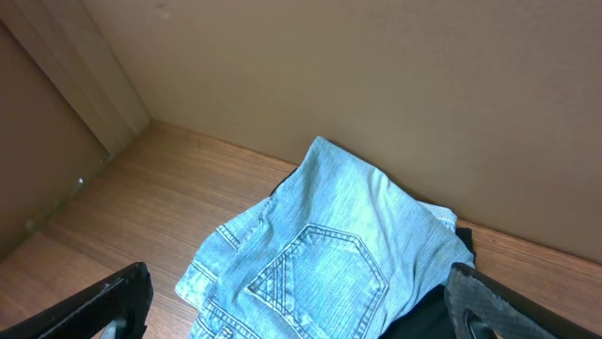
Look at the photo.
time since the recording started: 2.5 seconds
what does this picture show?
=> a light blue denim garment lies over something black on a wooden surface between the gripper's two dark fingers, with plain brownish panels behind it.
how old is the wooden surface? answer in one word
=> unknown
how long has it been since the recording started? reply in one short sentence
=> it's been 2.5 seconds.
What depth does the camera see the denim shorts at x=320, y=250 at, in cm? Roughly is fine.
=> Maybe 36 centimetres.
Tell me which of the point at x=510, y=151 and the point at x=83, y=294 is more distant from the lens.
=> Looks like the point at x=510, y=151.
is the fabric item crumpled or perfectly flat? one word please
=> crumpled
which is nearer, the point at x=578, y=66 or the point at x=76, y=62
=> Should be the point at x=578, y=66.
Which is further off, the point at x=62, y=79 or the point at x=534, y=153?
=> That would be the point at x=62, y=79.
